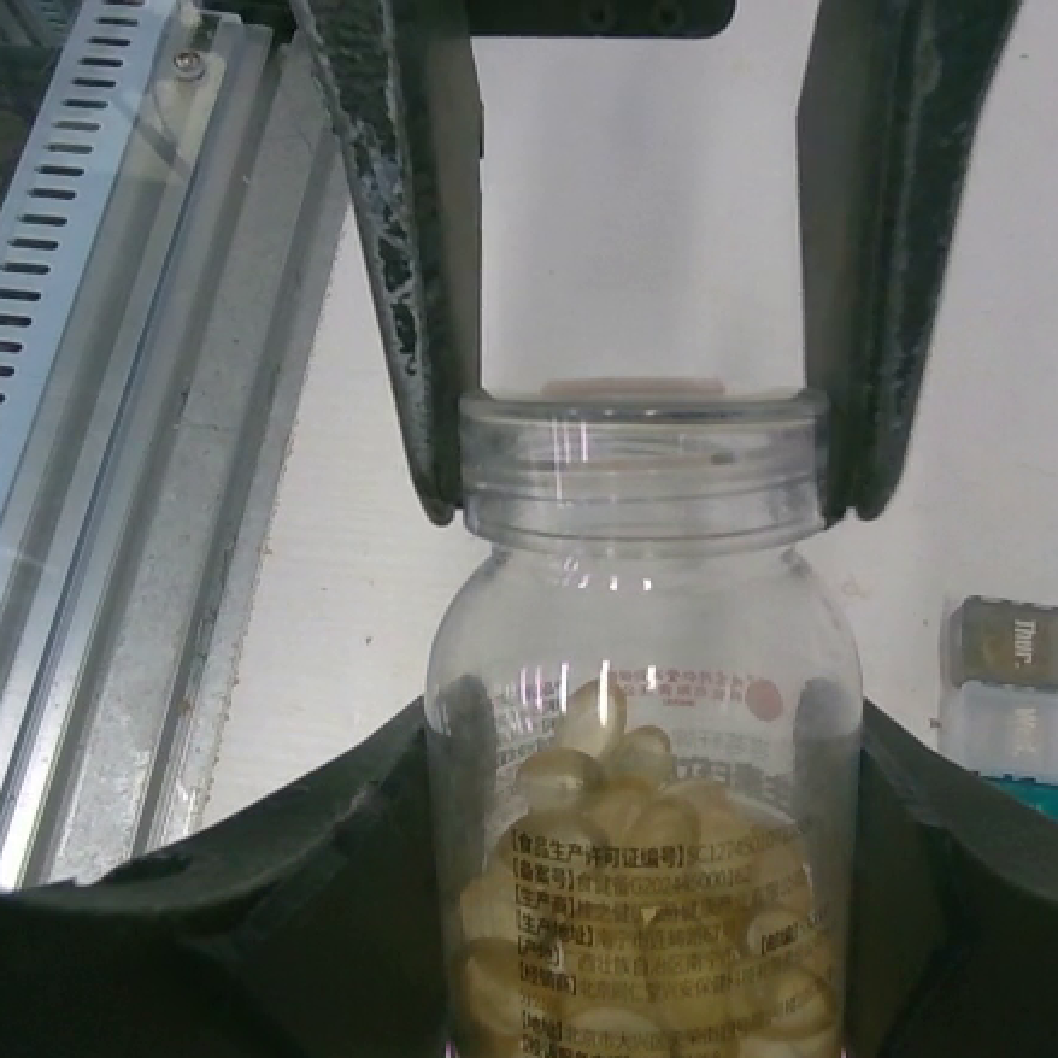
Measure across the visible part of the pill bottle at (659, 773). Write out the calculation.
Real size: about 4.7 cm
Edge pixels: (430, 773), (854, 773)
Apparent size = 854 - 430 = 424 px
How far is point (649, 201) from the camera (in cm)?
37.1
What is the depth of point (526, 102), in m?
0.381
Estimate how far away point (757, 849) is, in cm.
9.3
